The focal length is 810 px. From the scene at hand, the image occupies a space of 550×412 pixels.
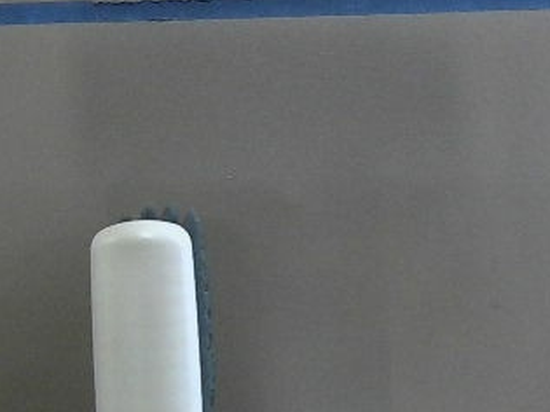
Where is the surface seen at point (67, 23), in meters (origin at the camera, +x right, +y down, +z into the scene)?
(-0.094, -0.083, 0.369)

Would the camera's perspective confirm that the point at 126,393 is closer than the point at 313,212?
Yes

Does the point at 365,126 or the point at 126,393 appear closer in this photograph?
the point at 126,393

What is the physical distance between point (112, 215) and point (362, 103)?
124 mm

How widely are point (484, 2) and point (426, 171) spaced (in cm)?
8.2

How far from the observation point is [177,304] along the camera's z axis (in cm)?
31.0

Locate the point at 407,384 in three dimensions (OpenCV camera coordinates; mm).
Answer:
(59, 80, 362)

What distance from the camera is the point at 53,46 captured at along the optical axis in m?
0.369

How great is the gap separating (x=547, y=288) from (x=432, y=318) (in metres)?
0.054

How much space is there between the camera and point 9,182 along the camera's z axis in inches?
14.54

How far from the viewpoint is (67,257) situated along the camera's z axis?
36.8cm

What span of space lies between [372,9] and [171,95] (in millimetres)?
99

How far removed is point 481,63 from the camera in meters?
0.362

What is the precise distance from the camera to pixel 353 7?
36.4 centimetres

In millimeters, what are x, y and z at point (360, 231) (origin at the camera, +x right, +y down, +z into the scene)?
(39, 11, 363)

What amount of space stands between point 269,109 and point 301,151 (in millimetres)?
24

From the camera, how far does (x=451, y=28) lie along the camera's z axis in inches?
14.28

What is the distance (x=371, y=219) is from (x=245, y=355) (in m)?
0.083

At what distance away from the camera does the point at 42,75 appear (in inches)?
14.53

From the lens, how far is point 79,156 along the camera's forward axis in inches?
14.50

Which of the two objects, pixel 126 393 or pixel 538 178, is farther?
pixel 538 178
